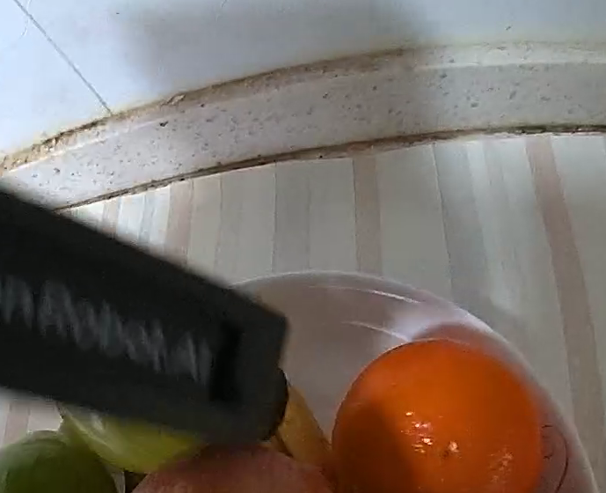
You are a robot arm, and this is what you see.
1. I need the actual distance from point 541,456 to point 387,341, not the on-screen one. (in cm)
7.1 centimeters
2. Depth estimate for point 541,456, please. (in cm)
13.3 centimeters
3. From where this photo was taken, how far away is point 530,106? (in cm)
23.9 centimeters
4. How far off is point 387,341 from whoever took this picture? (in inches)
7.4 inches
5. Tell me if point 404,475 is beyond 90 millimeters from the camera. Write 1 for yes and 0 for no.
1
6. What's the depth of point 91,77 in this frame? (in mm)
243 millimeters
